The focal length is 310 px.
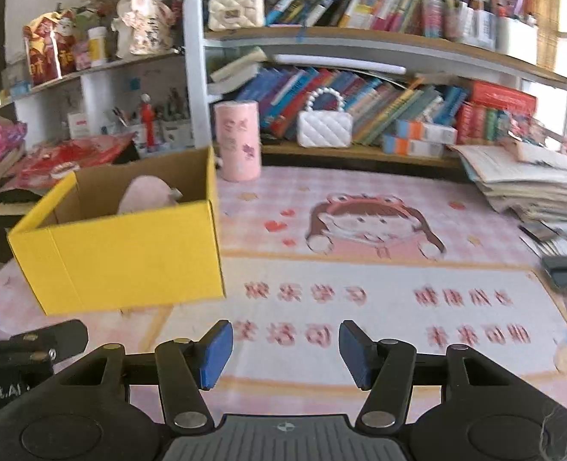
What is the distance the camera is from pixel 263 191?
606 mm

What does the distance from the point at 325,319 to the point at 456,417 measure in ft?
0.898

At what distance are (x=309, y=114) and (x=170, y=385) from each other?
70.0 centimetres

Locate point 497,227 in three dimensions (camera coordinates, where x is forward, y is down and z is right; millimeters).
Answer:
(490, -12, 390)

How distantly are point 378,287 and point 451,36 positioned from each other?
1.974ft

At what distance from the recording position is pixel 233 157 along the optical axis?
2.076 feet

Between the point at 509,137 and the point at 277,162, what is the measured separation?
0.595 m

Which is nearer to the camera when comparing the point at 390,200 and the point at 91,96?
the point at 390,200

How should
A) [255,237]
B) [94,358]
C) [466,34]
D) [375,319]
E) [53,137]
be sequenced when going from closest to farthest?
[94,358], [375,319], [255,237], [466,34], [53,137]

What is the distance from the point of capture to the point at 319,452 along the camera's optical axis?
4.5 centimetres

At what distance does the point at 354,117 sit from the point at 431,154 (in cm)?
20.8

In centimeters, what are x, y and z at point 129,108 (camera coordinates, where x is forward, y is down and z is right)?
(98.5, -44.3, -54.2)

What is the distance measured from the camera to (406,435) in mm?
49

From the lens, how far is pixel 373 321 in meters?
0.314

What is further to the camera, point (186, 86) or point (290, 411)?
point (186, 86)

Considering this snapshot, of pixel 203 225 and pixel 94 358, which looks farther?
pixel 203 225

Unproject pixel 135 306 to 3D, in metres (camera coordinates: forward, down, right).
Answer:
(0.328, 0.084, -0.168)

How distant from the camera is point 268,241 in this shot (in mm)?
453

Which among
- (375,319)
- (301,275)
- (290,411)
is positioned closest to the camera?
(290,411)

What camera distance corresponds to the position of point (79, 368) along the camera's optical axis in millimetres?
68

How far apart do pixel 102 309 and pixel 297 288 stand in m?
0.231

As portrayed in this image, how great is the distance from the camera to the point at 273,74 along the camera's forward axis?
0.724m

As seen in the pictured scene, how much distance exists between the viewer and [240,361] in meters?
0.273
